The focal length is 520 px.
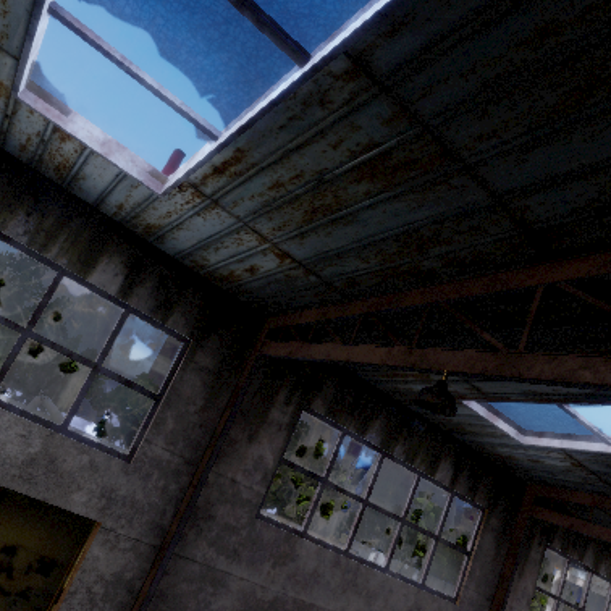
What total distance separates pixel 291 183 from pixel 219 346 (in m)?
3.82

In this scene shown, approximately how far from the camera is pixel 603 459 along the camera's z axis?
9.61 meters

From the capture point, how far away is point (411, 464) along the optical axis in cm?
1073

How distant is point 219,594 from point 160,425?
117 inches

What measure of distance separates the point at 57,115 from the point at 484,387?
23.4 ft

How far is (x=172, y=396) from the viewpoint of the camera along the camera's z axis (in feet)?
25.8

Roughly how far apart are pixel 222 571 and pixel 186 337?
387 cm

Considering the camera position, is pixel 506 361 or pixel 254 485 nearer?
pixel 506 361

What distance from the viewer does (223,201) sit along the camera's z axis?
6031mm

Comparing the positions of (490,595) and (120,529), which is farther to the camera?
(490,595)

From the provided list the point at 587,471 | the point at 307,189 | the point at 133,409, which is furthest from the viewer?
the point at 133,409

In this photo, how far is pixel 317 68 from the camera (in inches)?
154

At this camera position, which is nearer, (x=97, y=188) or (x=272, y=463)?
(x=97, y=188)

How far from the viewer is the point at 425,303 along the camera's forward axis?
6.14 metres

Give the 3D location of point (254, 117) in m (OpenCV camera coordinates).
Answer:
(-0.48, -1.66, 4.57)

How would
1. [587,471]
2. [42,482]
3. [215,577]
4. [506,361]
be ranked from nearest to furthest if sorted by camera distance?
[506,361] < [42,482] < [215,577] < [587,471]

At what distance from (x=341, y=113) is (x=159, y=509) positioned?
249 inches

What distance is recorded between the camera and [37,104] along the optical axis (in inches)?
216

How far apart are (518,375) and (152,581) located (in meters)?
5.92

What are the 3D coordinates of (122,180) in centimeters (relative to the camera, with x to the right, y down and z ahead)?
(-236, -159, 634)

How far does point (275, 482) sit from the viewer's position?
3212cm

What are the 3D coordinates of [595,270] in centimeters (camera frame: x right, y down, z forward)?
(243, -29, 481)

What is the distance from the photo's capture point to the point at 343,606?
963 centimetres
